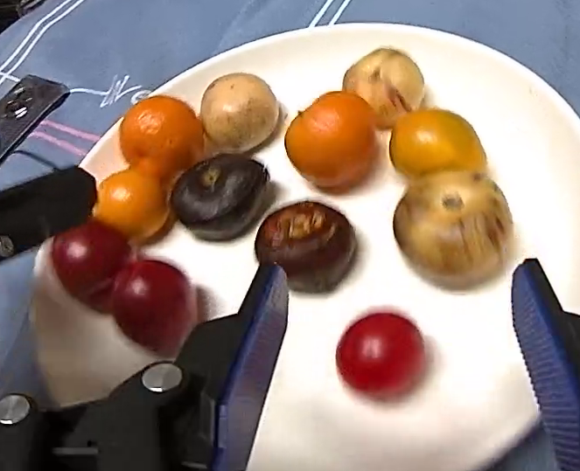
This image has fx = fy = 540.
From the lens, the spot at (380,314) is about 18 centimeters away.
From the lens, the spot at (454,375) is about 18 centimeters away.
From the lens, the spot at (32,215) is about 13 centimeters away.
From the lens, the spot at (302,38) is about 29 centimeters away.
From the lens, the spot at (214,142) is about 28 centimeters away.
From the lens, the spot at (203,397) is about 8 centimeters away.
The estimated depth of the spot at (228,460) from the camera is 8 centimeters.
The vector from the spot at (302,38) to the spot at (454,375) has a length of 20 centimeters.
